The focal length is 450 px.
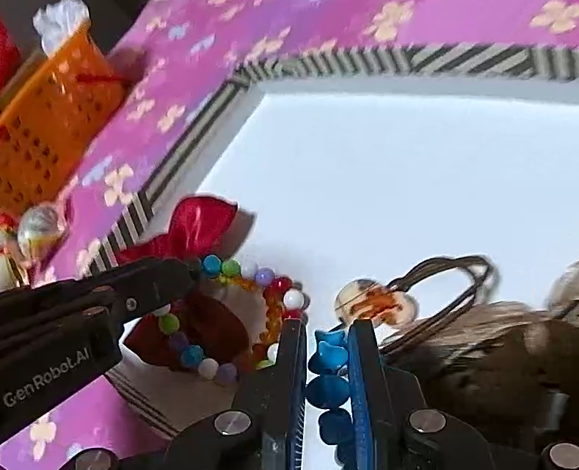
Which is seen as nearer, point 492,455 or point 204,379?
point 492,455

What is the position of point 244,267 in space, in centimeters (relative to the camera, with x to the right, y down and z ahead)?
(-2.5, 1.8, 25.1)

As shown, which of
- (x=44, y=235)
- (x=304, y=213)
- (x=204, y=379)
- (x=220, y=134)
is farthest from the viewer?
(x=44, y=235)

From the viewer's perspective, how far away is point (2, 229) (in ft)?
1.405

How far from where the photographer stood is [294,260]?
0.770 ft

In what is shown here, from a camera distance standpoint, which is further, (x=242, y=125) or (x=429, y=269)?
(x=242, y=125)

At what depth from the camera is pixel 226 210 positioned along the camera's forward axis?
0.258 m

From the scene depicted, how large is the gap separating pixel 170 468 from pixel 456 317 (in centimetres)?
11.3

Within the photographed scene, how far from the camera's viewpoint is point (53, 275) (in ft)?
1.274

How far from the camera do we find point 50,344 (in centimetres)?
11.1

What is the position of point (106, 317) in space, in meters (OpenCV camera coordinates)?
(-0.058, 0.026, 0.134)

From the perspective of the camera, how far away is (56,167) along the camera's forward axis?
19.88 inches

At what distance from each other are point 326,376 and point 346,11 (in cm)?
35.9

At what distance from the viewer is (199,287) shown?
0.239m

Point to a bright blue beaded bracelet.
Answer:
[323, 380]

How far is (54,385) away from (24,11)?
4.362 feet

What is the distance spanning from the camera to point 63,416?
10.54 inches

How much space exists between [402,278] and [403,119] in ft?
0.346
